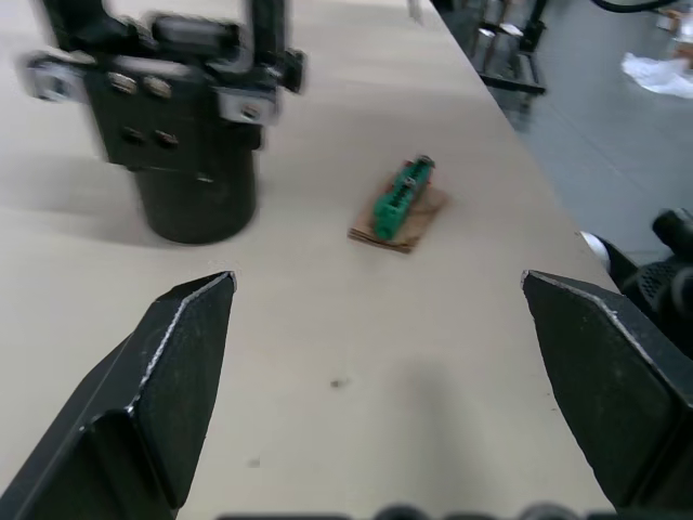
Operator: Camera-to-point at (179,217) range?
Robot: 15.6 cm.
Operator: Estimate the distance from the camera to the point at (309,425).
Robot: 12.0 cm.
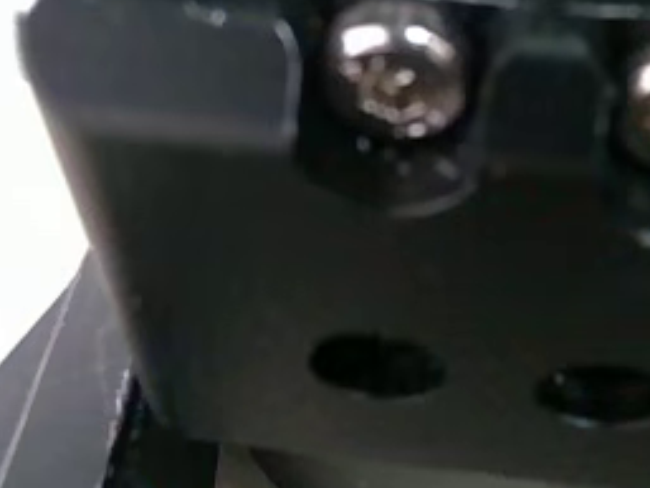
Operator: Camera-to-point at (545,463) range?
Robot: 5.3 cm.
Operator: Estimate the distance from the camera to the point at (24,342).
Robot: 7.1 cm.
